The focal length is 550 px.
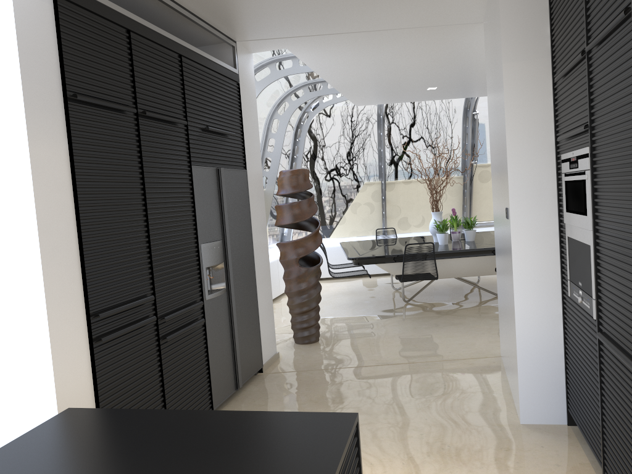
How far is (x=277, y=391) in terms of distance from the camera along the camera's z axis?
437 centimetres

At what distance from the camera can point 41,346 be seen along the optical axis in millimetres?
2431

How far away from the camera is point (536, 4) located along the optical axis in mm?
3228

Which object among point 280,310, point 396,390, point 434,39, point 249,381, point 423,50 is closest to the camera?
point 396,390

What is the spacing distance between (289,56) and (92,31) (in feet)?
13.1

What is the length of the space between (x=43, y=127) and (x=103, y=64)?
615mm

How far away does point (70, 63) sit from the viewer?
2.64 meters

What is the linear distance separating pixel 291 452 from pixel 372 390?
2.93 metres

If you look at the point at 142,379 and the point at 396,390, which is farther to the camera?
the point at 396,390

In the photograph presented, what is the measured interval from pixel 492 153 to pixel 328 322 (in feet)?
10.0

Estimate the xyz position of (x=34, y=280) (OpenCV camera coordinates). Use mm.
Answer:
(-1240, 192, 2410)

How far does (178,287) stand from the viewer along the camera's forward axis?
11.6 ft

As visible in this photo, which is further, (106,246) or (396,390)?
(396,390)

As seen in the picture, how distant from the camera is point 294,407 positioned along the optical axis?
13.1ft

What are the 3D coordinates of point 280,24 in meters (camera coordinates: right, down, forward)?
(-0.28, -1.68, 4.34)

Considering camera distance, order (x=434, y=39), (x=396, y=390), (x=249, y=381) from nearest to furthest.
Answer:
1. (x=396, y=390)
2. (x=249, y=381)
3. (x=434, y=39)

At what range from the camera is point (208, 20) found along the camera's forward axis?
161 inches

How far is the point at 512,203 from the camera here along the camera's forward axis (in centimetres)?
335

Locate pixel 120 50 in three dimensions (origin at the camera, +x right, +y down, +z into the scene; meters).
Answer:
(-1.09, -1.04, 3.05)

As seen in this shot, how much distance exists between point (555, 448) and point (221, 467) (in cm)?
243

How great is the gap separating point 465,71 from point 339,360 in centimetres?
382

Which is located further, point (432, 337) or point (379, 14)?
point (432, 337)

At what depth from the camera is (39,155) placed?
2.42 metres
